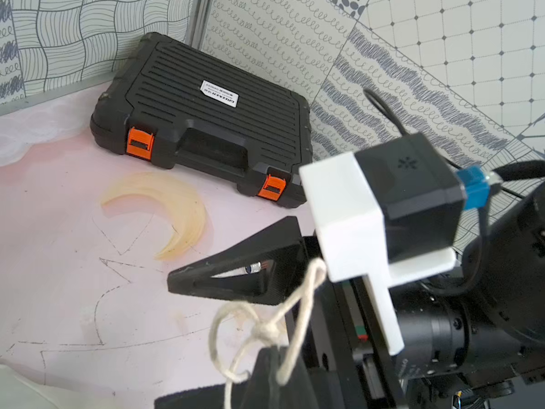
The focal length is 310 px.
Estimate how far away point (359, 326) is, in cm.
14.6
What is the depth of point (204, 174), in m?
0.557
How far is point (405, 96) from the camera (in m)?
0.624
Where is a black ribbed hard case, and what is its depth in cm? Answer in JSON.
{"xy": [216, 113], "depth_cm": 54.8}
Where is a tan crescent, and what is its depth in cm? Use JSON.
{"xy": [173, 212], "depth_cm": 48.7}
